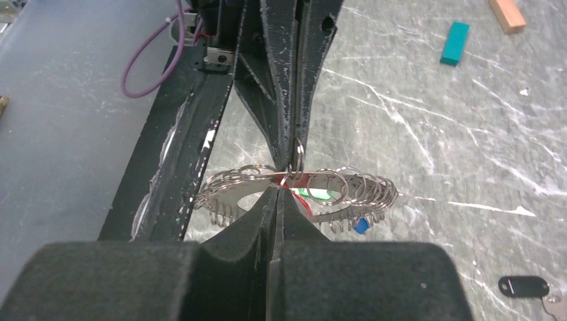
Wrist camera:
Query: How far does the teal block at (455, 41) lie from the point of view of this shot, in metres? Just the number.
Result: 0.442
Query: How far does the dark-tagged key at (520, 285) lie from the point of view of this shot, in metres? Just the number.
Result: 0.322
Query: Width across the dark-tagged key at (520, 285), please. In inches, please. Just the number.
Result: 0.9
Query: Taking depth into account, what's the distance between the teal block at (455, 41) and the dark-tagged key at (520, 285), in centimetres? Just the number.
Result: 34.5
